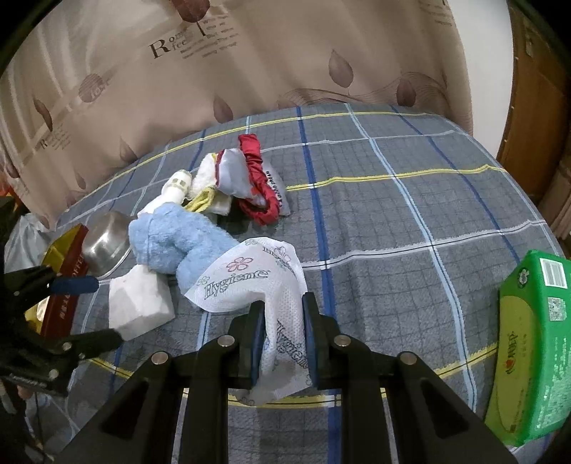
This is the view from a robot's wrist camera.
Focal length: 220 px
Q1. I need to know which is nearer the camera, the steel bowl @ 105,243 or pixel 367,230.
A1. Checking the steel bowl @ 105,243 against pixel 367,230, the one with less depth is pixel 367,230.

Q2. Any idea how far the steel bowl @ 105,243 is from the folded white cloth @ 137,303?
A2. Straight-line distance, the steel bowl @ 105,243 to the folded white cloth @ 137,303: 5.9 inches.

Q3. Looking at this photo, what's the depth of the fluffy blue towel @ 175,243?
A3. Judging by eye, the fluffy blue towel @ 175,243 is 6.7 inches from the camera.

Q4. Depth-wise, pixel 420,168 or the folded white cloth @ 137,303: which comes first?
A4. Depth-wise, of pixel 420,168 and the folded white cloth @ 137,303, the nearer is the folded white cloth @ 137,303.

Q5. Camera distance of pixel 98,294?
A5. The camera is separated from pixel 98,294 by 8.5 inches.

Q6. Of pixel 327,424 and pixel 217,343, which is a longer way from the camera?
A6. Between pixel 217,343 and pixel 327,424, the one that lies farther from the camera is pixel 327,424.

Q7. Looking at this photo, what's the depth of pixel 288,240?
A7. From the viewpoint of this photo, pixel 288,240 is 8.2 inches away.

